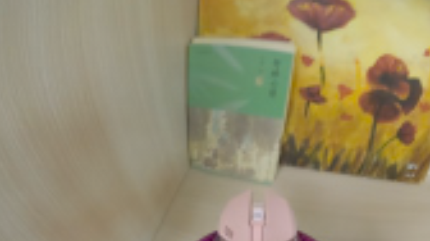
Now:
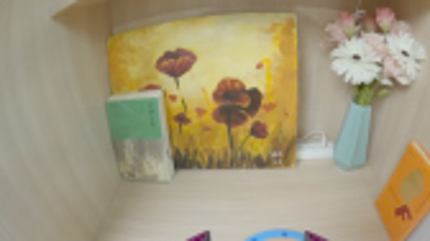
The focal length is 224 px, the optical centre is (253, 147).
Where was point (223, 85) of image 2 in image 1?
[384, 64]
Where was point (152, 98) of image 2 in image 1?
[283, 53]
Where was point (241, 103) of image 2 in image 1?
[399, 94]
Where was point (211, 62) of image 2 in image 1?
[374, 27]
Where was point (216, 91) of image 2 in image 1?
[373, 67]
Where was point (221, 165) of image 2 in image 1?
[346, 169]
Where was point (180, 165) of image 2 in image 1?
[288, 160]
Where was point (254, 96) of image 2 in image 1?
[415, 88]
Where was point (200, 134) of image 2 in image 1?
[335, 123]
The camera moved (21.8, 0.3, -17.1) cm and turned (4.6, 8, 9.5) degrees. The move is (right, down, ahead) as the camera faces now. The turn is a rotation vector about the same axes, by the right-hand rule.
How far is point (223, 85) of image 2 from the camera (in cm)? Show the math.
Same point in image 1: (384, 64)
Lens distortion: too large to triangulate
Depth by eye: about 51.3 cm
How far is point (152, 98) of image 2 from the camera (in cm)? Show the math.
Same point in image 1: (283, 53)
Lens distortion: too large to triangulate
Depth by eye: about 48.5 cm
